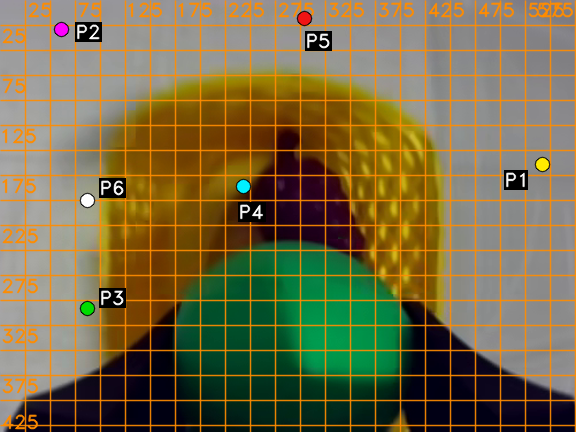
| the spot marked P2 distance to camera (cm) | 29.1 |
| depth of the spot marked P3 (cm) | 28.7 |
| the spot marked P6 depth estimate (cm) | 29.1 |
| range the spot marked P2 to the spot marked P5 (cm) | 19.2 |
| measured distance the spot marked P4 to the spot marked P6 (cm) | 11.1 |
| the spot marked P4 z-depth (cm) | 29.5 |
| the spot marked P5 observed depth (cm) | 33.2 |
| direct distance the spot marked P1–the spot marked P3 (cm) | 40.8 |
